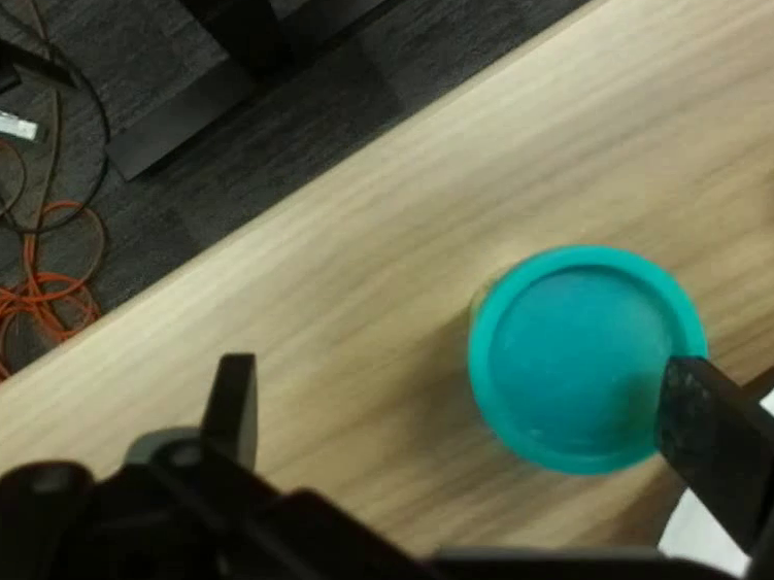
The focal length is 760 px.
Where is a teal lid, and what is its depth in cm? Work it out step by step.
Pixel: (587, 317)
Endpoints: (524, 456), (634, 254)
Span in the image = sqrt((634 - 524)**2 + (456 - 254)**2) = 230 px
Physical span ~ 5.1 cm
Depth = focal length * physical span / span in the image = 760 * 5.1 / 230 = 16.9 cm
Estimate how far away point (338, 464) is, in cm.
22.9
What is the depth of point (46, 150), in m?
1.347
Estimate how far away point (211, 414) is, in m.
0.129
